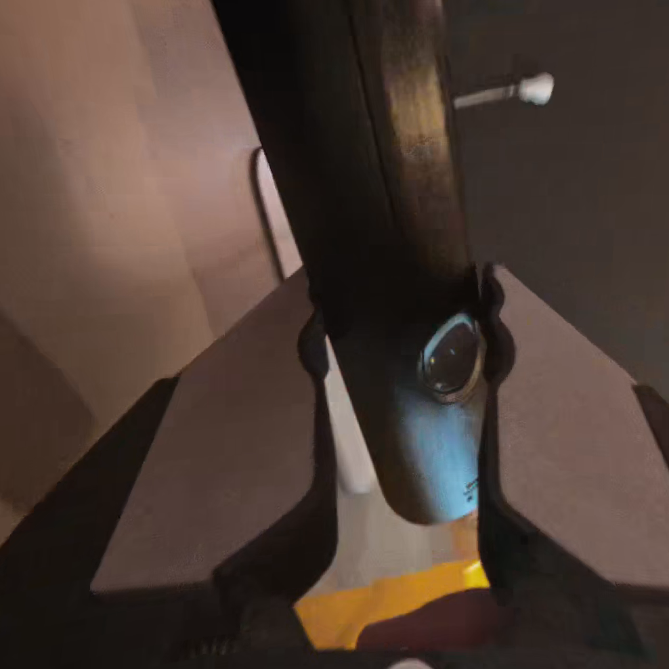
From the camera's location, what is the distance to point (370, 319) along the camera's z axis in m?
0.11

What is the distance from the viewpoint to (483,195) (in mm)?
254

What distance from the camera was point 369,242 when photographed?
10.2 cm

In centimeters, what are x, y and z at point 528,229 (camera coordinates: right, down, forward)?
(10.0, -5.4, 26.1)

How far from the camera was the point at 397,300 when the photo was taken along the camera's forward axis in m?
0.11

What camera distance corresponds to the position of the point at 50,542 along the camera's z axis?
0.07 meters

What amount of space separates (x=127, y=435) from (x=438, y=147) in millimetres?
70

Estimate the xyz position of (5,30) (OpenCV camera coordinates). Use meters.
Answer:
(-0.099, -0.095, 0.182)

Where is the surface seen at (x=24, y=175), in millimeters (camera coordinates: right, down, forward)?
(-92, -49, 180)

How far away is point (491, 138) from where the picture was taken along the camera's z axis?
25.0 centimetres

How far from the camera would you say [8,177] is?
175mm

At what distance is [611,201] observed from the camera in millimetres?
268

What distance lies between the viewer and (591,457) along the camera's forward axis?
0.07 meters

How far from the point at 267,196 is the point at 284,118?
23.2 cm
